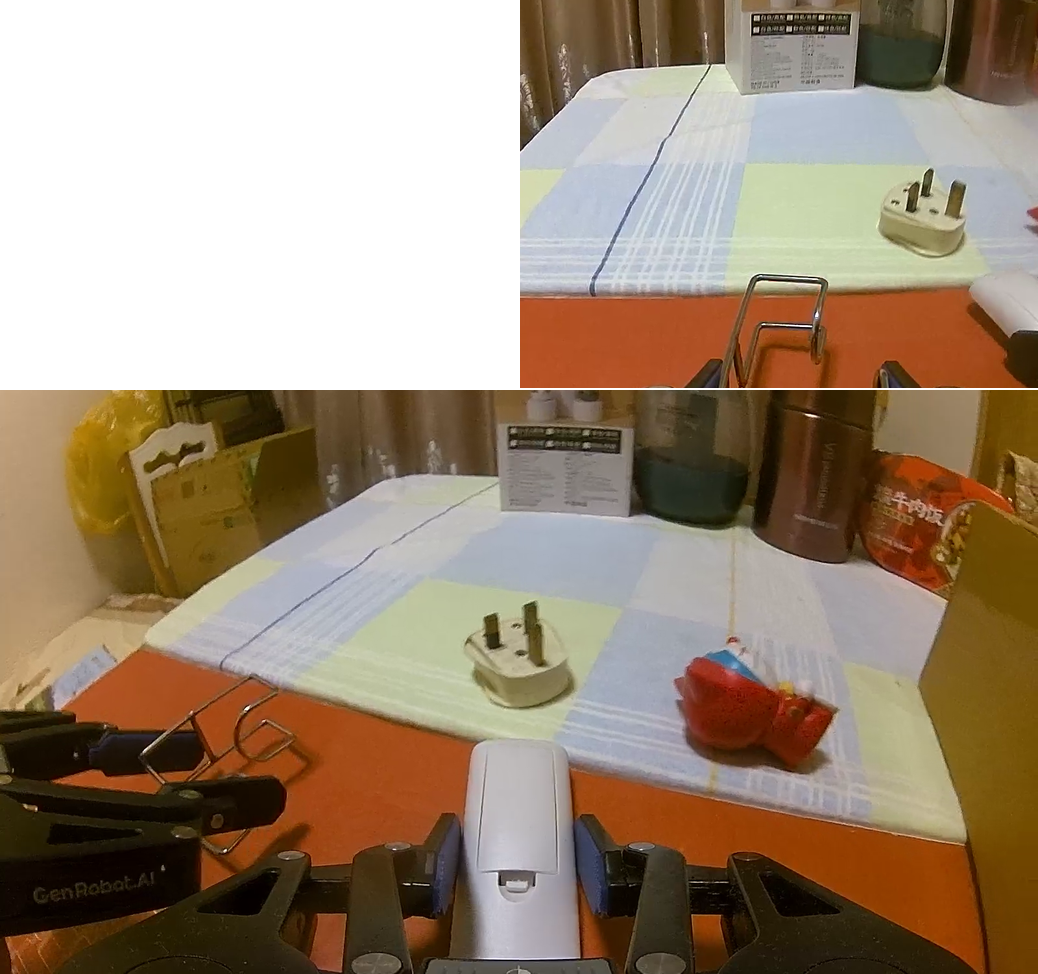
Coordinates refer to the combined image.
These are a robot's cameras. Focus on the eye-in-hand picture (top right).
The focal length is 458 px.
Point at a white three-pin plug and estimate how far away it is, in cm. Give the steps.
Location: (921, 218)
Edge pixels: (887, 195), (965, 228)
Size in the image = √((965 - 887)² + (228 - 195)²) = 85 px
True size ≈ 5.1 cm
Depth = focal length × true size / size in the image = 458 × 5.1 / 85 = 27.5 cm
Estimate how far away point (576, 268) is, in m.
0.236
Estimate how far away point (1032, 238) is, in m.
0.276
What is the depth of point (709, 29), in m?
1.214
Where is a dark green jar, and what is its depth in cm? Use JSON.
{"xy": [903, 23], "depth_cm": 45.7}
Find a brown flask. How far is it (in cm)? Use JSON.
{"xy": [992, 23], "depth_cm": 45.0}
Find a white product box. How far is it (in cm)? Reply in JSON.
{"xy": [790, 11], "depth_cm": 42.3}
